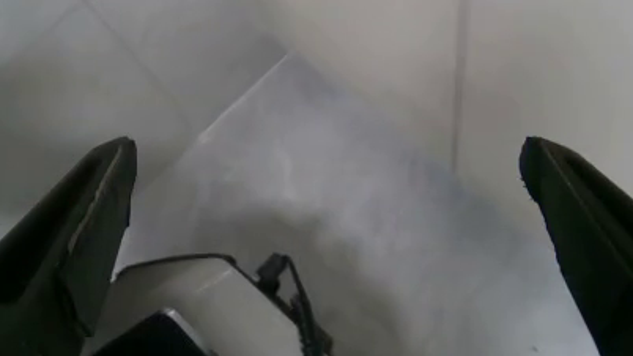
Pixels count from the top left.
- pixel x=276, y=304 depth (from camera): 804 mm
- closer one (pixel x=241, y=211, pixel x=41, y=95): pixel x=41, y=95
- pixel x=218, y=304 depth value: 802 mm
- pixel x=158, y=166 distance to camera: 1164 mm
